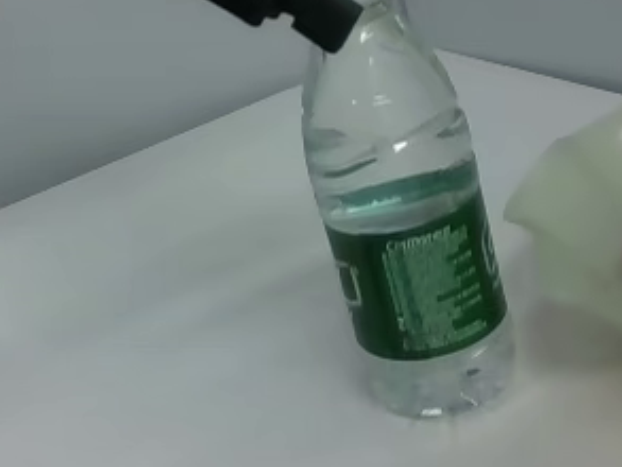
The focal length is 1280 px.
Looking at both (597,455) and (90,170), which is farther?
(90,170)

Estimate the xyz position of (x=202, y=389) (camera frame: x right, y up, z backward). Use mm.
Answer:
(-47, -67, -555)

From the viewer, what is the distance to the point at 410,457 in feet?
1.549

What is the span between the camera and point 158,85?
35.26 inches

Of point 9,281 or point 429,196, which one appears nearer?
point 429,196

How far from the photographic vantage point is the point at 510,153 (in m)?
0.702

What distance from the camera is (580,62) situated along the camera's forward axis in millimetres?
769

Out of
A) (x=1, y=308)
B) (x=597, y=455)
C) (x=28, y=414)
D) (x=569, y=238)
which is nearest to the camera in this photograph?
(x=597, y=455)

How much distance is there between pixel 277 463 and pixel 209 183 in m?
0.320

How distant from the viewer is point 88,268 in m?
0.712

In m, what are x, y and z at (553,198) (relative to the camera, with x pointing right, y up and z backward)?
(0.097, 0.014, -0.522)

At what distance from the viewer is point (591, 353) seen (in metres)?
0.505

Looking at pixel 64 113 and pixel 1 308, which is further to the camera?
pixel 64 113

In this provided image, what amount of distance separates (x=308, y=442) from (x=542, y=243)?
0.383ft

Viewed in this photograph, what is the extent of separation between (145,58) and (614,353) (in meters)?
0.479

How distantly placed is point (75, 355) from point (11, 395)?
3.7cm

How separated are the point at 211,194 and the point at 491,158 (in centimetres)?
17.0

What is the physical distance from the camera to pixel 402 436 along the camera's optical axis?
48.6cm

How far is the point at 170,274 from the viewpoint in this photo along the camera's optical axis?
0.673 m

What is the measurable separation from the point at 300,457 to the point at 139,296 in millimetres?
198

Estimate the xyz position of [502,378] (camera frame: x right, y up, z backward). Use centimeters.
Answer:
(7.2, -5.5, -49.1)

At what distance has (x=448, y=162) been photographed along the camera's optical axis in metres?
0.453

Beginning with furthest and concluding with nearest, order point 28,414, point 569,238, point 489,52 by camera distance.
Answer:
point 489,52
point 28,414
point 569,238
